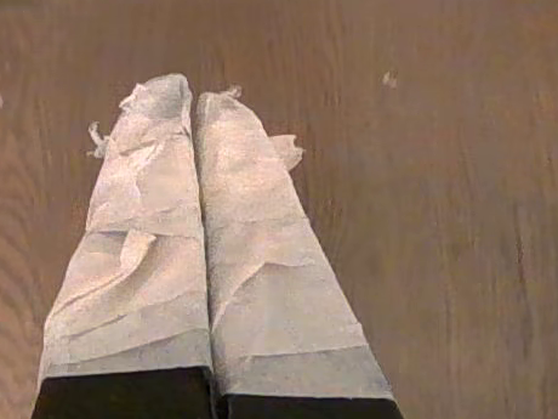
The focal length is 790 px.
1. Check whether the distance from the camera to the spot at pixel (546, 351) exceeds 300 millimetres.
Yes.
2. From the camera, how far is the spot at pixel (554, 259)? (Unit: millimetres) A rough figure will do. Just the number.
747
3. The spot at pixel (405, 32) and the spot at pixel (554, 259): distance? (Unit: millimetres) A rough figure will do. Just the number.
240
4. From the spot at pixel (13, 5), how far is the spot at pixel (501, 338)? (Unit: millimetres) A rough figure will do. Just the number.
533
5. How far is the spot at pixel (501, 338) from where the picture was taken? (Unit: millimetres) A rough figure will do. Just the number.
726
